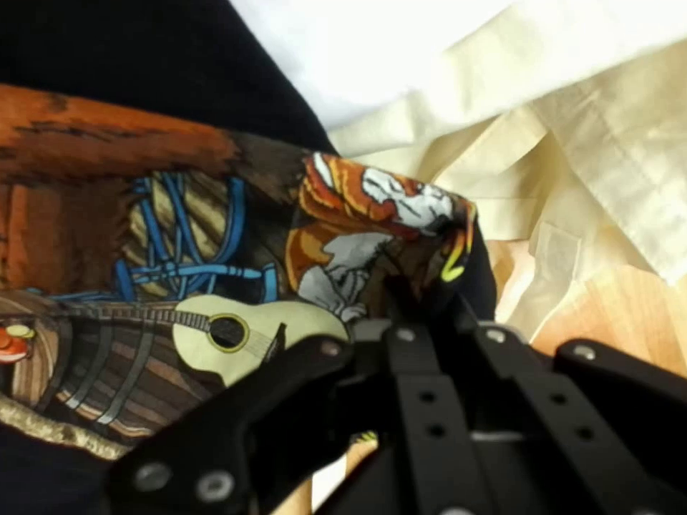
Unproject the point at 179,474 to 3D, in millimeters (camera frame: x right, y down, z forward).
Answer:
(-26, 34, 81)

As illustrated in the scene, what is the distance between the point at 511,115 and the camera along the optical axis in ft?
0.925

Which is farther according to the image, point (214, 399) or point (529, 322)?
point (529, 322)

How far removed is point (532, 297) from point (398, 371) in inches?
10.45

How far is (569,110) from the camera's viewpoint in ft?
0.897

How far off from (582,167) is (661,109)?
1.70 inches

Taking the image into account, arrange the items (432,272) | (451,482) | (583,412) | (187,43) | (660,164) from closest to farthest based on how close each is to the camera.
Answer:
(451,482)
(583,412)
(432,272)
(187,43)
(660,164)

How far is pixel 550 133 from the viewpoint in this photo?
0.969ft

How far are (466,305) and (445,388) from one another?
5.1 cm

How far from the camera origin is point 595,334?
39.0 centimetres

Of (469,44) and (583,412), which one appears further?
(469,44)

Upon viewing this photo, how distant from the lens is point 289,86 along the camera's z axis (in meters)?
0.200

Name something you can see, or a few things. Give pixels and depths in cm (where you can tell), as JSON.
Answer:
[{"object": "cream tote bag", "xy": [635, 172], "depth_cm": 26.5}, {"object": "black printed cloth", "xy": [156, 235]}]

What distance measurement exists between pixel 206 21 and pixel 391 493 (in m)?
0.171

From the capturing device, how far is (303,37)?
193mm

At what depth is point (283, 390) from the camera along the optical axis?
0.335ft

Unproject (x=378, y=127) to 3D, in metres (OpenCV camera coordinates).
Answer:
(0.014, -0.054, 0.217)

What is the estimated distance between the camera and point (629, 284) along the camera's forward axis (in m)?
0.387
